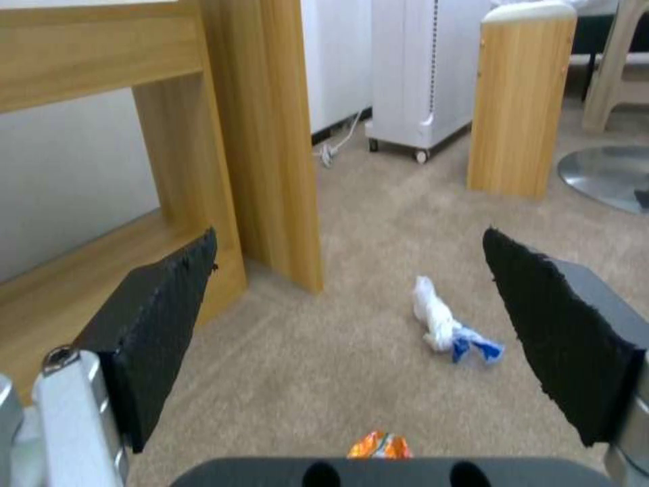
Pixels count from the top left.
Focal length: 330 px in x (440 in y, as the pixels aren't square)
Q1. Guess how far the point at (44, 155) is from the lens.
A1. 0.849 metres

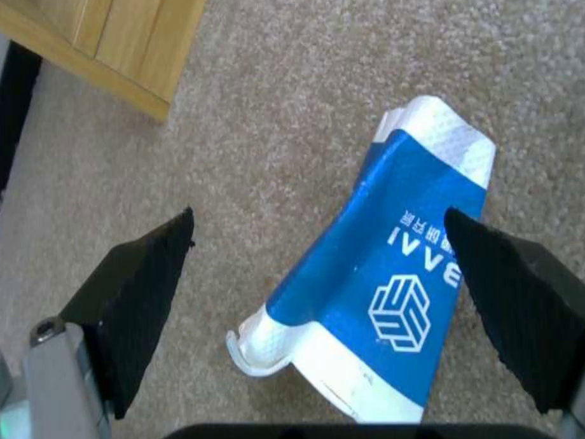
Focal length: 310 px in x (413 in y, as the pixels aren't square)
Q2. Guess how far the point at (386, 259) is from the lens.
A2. 0.149 metres

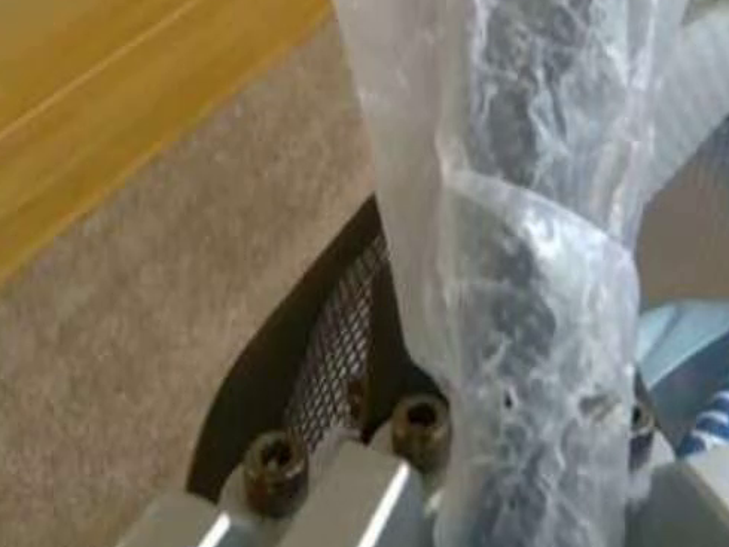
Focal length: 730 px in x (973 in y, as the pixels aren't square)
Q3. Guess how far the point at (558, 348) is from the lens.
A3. 0.092 metres

